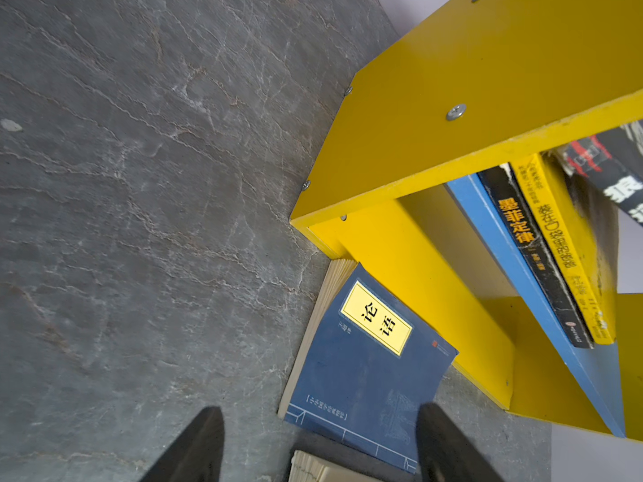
Dragging both straight at the camera, does the navy book @ (x=373, y=361) reach it after the black book @ (x=499, y=178)?
Yes

If crop_x is updated from the black book @ (x=499, y=178)'s center x to the navy book @ (x=373, y=361)'s center x, does the crop move toward the right or left?
Left

Answer false or true: the navy book @ (x=373, y=361) is to the right of the black book @ (x=499, y=178).
False

If this photo were rotated 180 degrees, would the yellow book @ (x=574, y=214) end up right of centre?
No

Which of the yellow book @ (x=574, y=214) or the navy book @ (x=373, y=361) survives longer if the picture is cropped downward from its top?
The navy book

